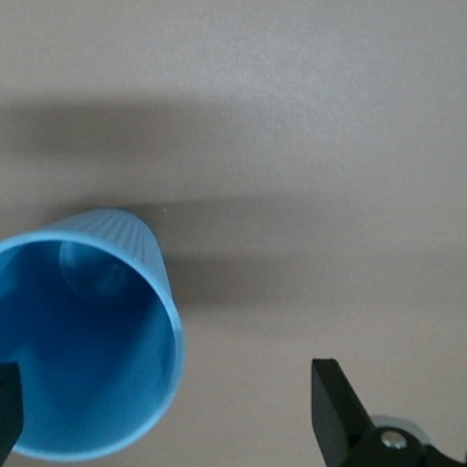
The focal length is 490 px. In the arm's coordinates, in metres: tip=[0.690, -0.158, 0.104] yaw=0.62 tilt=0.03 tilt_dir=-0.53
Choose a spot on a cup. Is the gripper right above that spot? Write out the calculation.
Cup: pixel (66, 299)
Going straight down, the gripper lands at: (166, 367)
Offset right in the image ~ -0.058 m
Offset up in the image ~ -0.013 m, after correcting for the viewing angle (in raw pixels, the point is above the landing spot)
Image right, in the arm's axes = (cos(yaw), sin(yaw)) = (cos(0.62), sin(0.62)) = (0.814, 0.581)
Image up, in the arm's axes = (-sin(yaw), cos(yaw)) = (-0.581, 0.814)
Move = offset right * image right + offset up * image up = -0.058 * (0.814, 0.581) + (-0.013) * (-0.581, 0.814) = (-0.040, -0.044) m
Target = tip + move = (0.690, -0.158) + (-0.040, -0.044) = (0.650, -0.202) m
Length of the move = sqrt((-0.040)**2 + (-0.044)**2) = 0.059 m
Lined up (within 0.02 m)? 0.059 >= 0.02, so no
